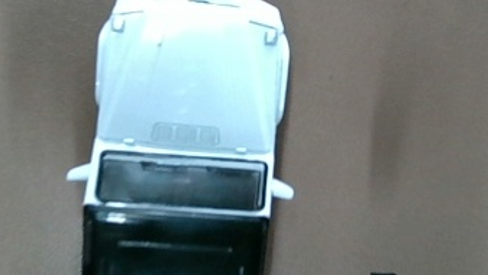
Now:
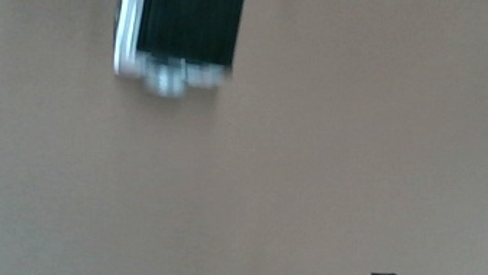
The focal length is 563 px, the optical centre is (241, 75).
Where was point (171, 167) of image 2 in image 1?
out of view
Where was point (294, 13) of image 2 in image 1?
out of view
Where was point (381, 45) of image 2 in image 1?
out of view
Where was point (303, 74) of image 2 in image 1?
out of view
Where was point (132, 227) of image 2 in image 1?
out of view
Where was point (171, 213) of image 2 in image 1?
out of view
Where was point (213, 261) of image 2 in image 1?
out of view
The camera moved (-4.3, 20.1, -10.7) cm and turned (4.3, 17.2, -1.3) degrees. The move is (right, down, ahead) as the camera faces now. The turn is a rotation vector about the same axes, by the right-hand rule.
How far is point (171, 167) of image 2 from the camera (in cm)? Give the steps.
Match in image 1: out of view, so can't triangulate
Depth ≈ 28.8 cm
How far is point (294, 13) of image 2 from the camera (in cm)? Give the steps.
Match in image 1: out of view, so can't triangulate
Depth ≈ 30.4 cm
